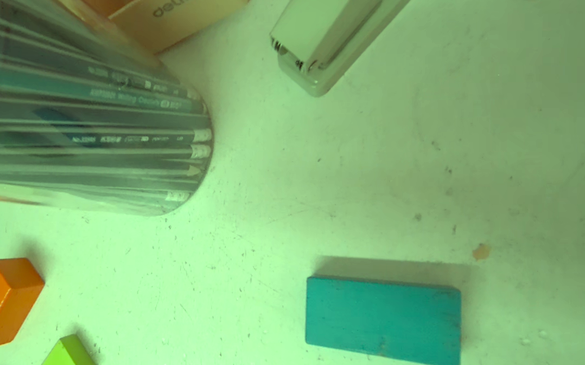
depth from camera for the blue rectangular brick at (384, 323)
6.7 in

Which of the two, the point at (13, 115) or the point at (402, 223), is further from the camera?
the point at (402, 223)

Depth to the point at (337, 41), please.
7.3 in

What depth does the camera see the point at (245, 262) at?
8.0 in

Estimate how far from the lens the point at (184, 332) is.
8.1 in

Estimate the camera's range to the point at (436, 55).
7.7 in

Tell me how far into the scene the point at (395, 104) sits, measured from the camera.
7.7 in

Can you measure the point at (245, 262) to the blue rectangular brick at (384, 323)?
2.9 in

